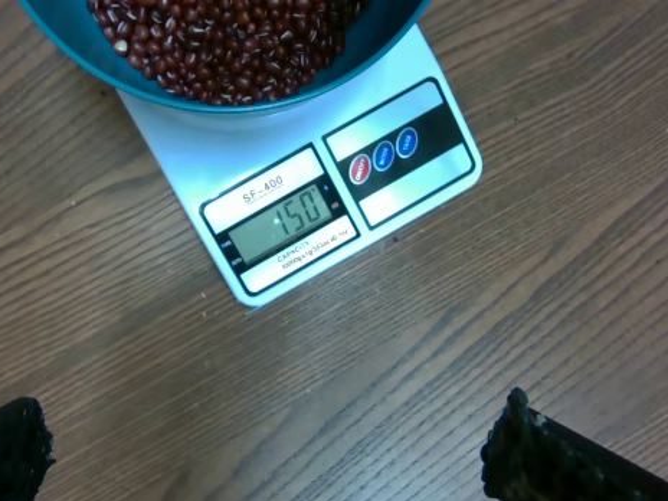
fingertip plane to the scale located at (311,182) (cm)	16.5
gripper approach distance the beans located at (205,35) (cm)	15.3
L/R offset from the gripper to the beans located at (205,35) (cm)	left: 3.1
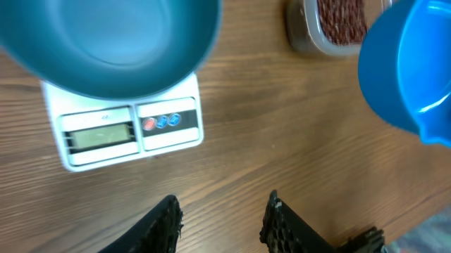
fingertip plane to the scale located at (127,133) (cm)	15.2
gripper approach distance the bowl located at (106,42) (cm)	16.3
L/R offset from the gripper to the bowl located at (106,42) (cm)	left: 11.6
